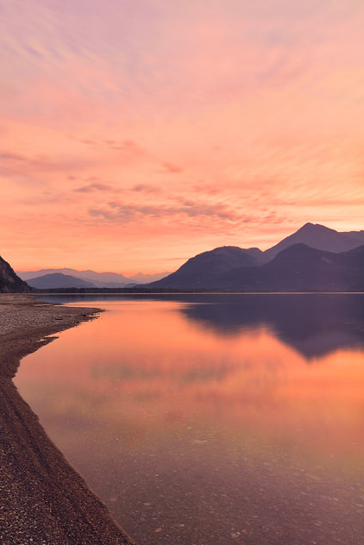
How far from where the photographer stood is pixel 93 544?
35.5 feet

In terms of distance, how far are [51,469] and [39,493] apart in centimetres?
206

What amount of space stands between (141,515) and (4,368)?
74.7 ft

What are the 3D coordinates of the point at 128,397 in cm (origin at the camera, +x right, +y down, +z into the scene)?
(-346, 856, 2776)

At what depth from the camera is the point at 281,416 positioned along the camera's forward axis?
24.4 m

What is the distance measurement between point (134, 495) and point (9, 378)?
1836 cm

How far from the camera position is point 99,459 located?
17152 mm

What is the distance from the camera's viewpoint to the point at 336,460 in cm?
1767

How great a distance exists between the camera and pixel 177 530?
11940 mm

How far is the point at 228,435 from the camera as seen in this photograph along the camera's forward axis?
2040 centimetres

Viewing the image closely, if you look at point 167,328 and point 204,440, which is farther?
point 167,328

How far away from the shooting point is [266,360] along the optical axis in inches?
1809

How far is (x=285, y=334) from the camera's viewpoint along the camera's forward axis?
75120 millimetres

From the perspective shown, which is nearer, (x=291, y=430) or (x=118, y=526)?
(x=118, y=526)

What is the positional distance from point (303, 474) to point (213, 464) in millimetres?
3492

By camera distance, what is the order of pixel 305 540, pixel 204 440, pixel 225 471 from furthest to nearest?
pixel 204 440 > pixel 225 471 > pixel 305 540

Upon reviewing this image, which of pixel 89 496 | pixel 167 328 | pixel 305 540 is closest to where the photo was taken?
pixel 305 540

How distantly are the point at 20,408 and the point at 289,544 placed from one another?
1593 cm

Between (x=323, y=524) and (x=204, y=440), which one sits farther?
(x=204, y=440)

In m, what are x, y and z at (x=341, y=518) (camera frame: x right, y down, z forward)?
(4.92, 7.77, 12.69)

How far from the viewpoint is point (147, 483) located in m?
15.0

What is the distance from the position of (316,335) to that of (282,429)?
55.0 metres

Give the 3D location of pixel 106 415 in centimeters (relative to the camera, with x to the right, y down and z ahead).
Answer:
(-413, 822, 2351)
